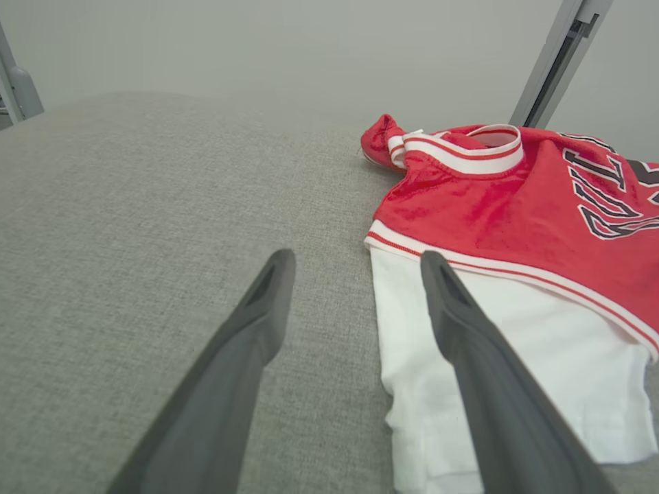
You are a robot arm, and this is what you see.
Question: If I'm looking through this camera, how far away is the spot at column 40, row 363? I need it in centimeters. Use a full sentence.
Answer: The distance between the lens and the spot at column 40, row 363 is 14.2cm.

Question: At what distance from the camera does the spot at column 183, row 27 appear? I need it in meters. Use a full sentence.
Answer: The spot at column 183, row 27 lies at roughly 0.597m from the camera.

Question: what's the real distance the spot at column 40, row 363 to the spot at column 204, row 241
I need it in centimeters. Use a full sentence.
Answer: distance from the spot at column 40, row 363 to the spot at column 204, row 241 is roughly 8.5cm

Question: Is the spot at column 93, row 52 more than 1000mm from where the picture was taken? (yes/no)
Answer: no

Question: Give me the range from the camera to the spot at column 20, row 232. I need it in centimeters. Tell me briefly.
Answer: The depth of the spot at column 20, row 232 is 19.4cm.

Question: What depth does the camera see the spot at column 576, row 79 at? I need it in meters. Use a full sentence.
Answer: In this image, the depth of the spot at column 576, row 79 is roughly 0.520m.

